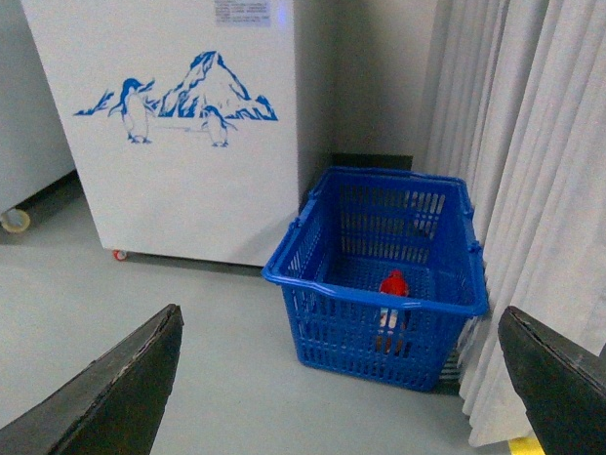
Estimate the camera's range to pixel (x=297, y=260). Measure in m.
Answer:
0.744 metres
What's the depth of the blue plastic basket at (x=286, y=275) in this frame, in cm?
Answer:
68.6 centimetres
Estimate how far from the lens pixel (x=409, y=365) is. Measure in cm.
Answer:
68.0 centimetres
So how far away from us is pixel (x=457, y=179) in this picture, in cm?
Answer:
88.0 centimetres
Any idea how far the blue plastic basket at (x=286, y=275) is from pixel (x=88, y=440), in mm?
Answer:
623 millimetres
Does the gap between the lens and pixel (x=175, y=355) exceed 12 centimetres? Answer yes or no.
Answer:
no
